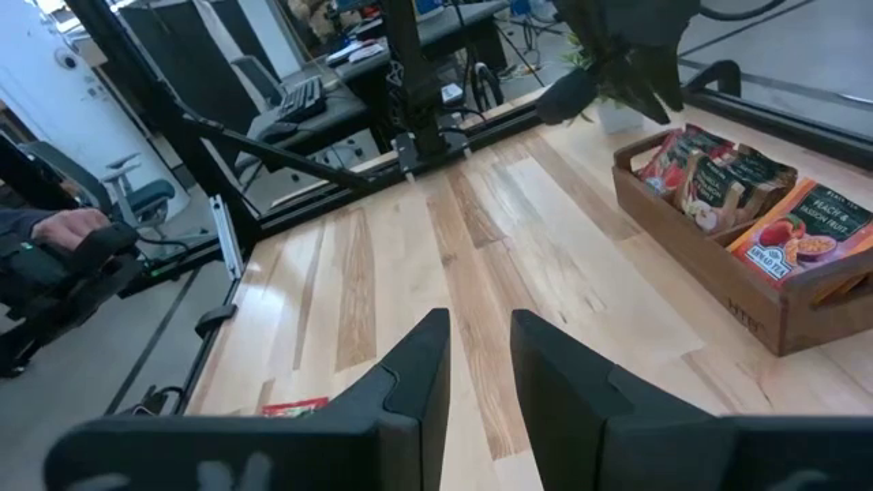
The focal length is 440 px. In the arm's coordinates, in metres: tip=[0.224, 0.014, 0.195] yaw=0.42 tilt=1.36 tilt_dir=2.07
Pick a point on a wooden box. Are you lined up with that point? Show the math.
Wooden box: pixel (793, 322)
Where the gripper would land if it went straight down: below the image
Error right in the image ~ 0.166 m
Error up in the image ~ 0.129 m
Image right, in the arm's axes = (cos(yaw), sin(yaw)) = (cos(0.42), sin(0.42)) = (0.913, 0.408)
Image up, in the arm's axes = (-sin(yaw), cos(yaw)) = (-0.408, 0.913)
Move = error right * image right + error up * image up = 0.166 * (0.913, 0.408) + 0.129 * (-0.408, 0.913) = (0.099, 0.186) m
New position = tip + move = (0.224, 0.014) + (0.099, 0.186) = (0.323, 0.200) m
Length of the move = sqrt(0.099**2 + 0.186**2) = 0.211 m
Lined up (within 0.02 m)? 0.211 >= 0.02, so no
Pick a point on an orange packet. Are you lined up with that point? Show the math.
Orange packet: pixel (813, 231)
Where the gripper would land if it went straight down: below the image
Error right in the image ~ 0.200 m
Error up in the image ~ 0.169 m
Image right, in the arm's axes = (cos(yaw), sin(yaw)) = (cos(0.42), sin(0.42)) = (0.913, 0.408)
Image up, in the arm's axes = (-sin(yaw), cos(yaw)) = (-0.408, 0.913)
Move = error right * image right + error up * image up = 0.200 * (0.913, 0.408) + 0.169 * (-0.408, 0.913) = (0.114, 0.236) m
New position = tip + move = (0.224, 0.014) + (0.114, 0.236) = (0.338, 0.250) m
Length of the move = sqrt(0.114**2 + 0.236**2) = 0.262 m
Lined up (within 0.02 m)? 0.262 >= 0.02, so no
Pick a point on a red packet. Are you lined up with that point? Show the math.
Red packet: pixel (298, 407)
Where the gripper would land if it went straight down: below the image
Error right in the image ~ -0.229 m
Error up in the image ~ 0.188 m
Image right, in the arm's axes = (cos(yaw), sin(yaw)) = (cos(0.42), sin(0.42)) = (0.913, 0.408)
Image up, in the arm's axes = (-sin(yaw), cos(yaw)) = (-0.408, 0.913)
Move = error right * image right + error up * image up = -0.229 * (0.913, 0.408) + 0.188 * (-0.408, 0.913) = (-0.286, 0.078) m
New position = tip + move = (0.224, 0.014) + (-0.286, 0.078) = (-0.062, 0.092) m
Length of the move = sqrt((-0.286)**2 + 0.078**2) = 0.296 m
Lined up (within 0.02 m)? 0.296 >= 0.02, so no
